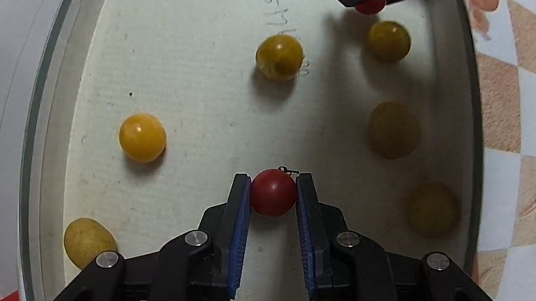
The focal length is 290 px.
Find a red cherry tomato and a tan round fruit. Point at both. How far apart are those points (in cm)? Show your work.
Red cherry tomato: pixel (272, 189), depth ≈ 11.1 cm
Tan round fruit: pixel (394, 128), depth ≈ 12.2 cm
Offset across the image ≈ 5.8 cm
Depth offset = 12.2 - 11.1 = 1.1 cm
Total distance = √(offset across the image² + depth offset²) = √(5.8² + 1.1²) = 5.9 cm
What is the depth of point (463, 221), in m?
0.115
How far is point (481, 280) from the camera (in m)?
0.131
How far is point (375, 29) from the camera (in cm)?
13.9
